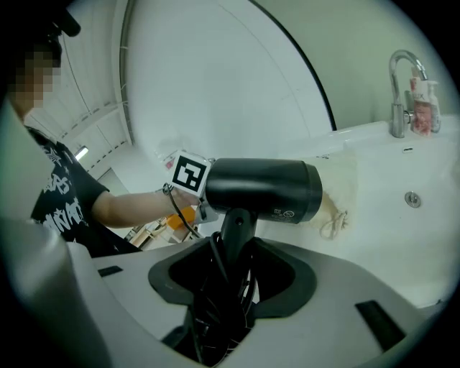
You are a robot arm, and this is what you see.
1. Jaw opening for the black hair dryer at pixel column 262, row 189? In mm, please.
65 millimetres
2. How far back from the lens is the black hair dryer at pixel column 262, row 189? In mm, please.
103 millimetres
